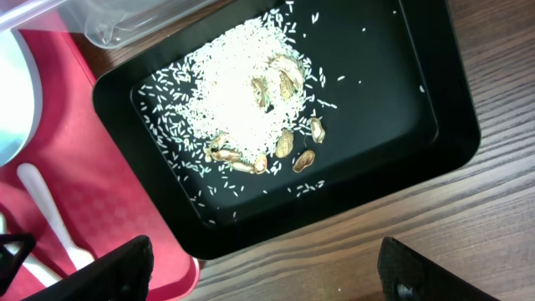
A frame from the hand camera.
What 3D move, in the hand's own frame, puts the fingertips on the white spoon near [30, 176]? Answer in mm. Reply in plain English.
The hand-frame displacement from the fingertips to the white spoon near [30, 176] is 242 millimeters left, 69 millimeters down and 166 millimeters forward.
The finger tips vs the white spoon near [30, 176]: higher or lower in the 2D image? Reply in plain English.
The finger tips are lower in the 2D image.
